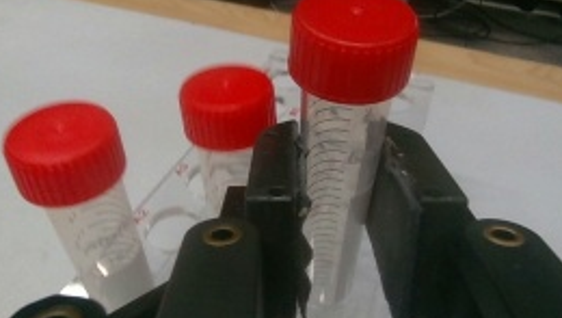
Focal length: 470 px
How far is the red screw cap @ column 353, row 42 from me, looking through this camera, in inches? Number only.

2.2

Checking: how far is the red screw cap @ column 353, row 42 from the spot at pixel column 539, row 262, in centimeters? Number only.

3.9

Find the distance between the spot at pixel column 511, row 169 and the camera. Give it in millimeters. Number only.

269

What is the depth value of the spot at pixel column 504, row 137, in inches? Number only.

11.5

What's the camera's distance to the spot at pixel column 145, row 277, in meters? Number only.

0.099

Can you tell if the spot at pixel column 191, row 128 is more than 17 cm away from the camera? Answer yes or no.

no

